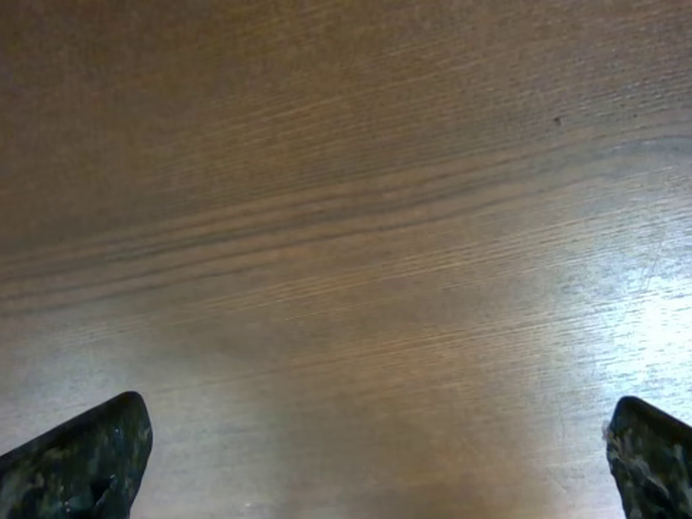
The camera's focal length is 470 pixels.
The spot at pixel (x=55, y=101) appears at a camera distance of 0.24 metres.
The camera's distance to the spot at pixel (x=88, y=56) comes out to 0.23 metres.
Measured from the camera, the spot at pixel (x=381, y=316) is 0.26 metres away.
